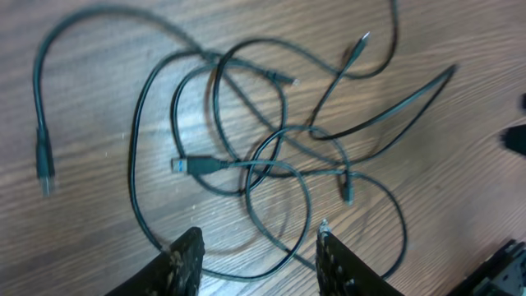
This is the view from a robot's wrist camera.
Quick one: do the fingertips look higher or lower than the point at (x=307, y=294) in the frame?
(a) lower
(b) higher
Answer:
(b)
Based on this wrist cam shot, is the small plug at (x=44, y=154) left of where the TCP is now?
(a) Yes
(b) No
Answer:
(a)
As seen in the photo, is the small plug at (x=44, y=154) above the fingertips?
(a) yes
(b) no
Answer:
(a)
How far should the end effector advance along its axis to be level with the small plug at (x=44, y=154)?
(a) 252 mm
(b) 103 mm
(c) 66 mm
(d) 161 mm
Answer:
(b)
